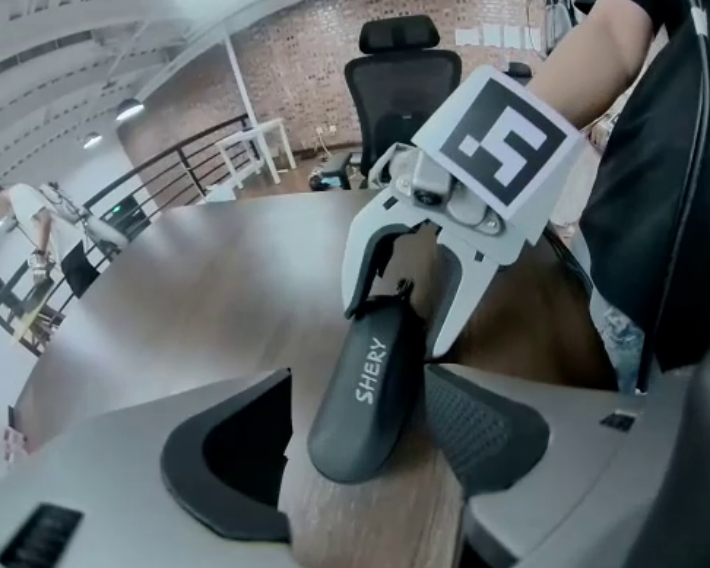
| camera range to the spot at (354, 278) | 18.4 cm |
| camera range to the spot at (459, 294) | 15.1 cm |
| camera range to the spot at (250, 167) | 307.5 cm |
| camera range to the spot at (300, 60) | 222.8 cm |
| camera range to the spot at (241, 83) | 251.1 cm |
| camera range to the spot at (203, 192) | 249.9 cm |
